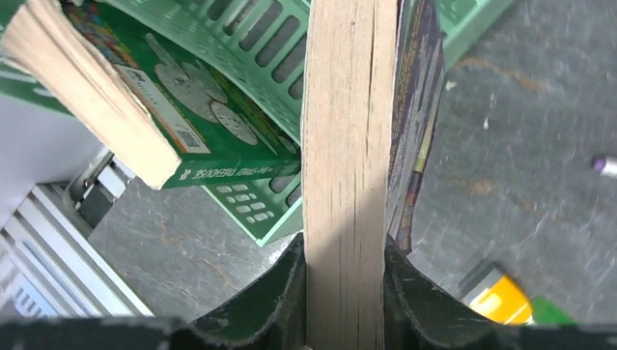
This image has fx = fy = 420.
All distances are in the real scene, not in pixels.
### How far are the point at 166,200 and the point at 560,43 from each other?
40.9 cm

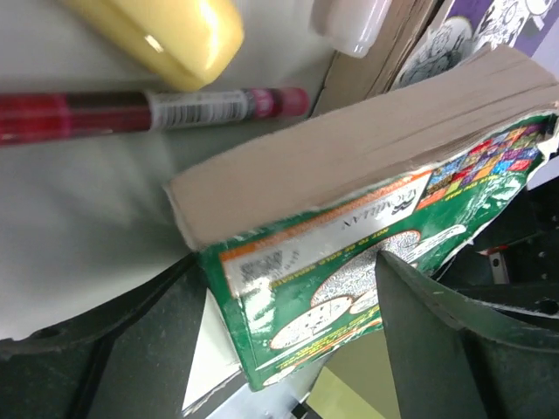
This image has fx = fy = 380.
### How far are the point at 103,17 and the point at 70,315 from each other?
9.4 cm

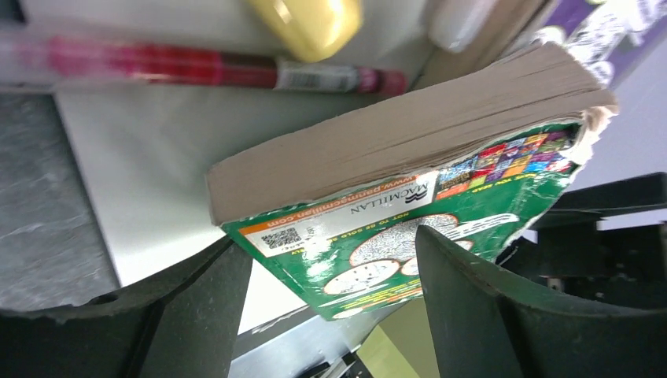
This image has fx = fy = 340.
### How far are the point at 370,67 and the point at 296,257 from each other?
7.9 cm

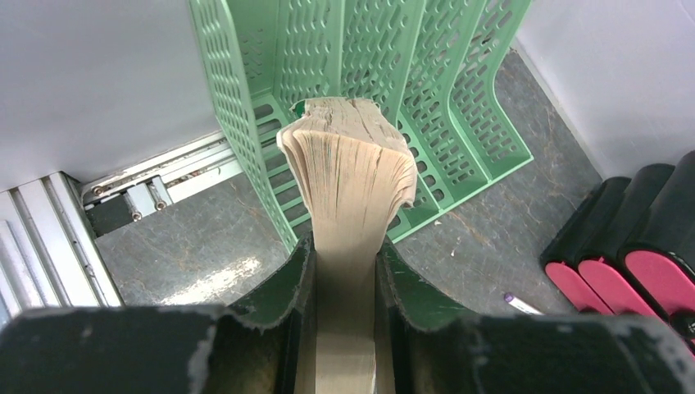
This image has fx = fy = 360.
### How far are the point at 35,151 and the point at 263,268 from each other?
25.7 cm

